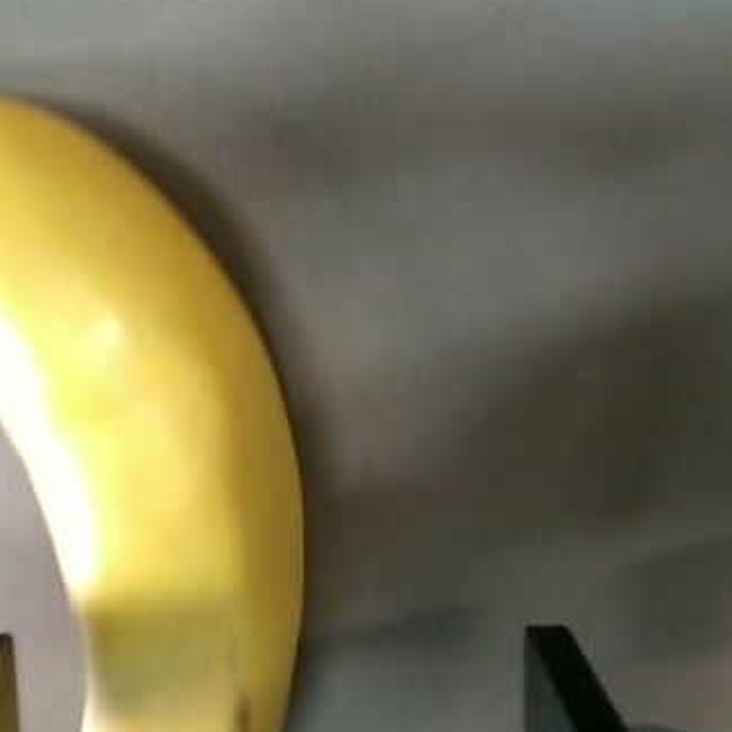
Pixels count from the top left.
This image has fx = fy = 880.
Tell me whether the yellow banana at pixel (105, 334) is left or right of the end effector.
Left for the yellow banana.

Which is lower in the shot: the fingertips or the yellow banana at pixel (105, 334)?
In the shot, the fingertips appear lower than the yellow banana at pixel (105, 334).

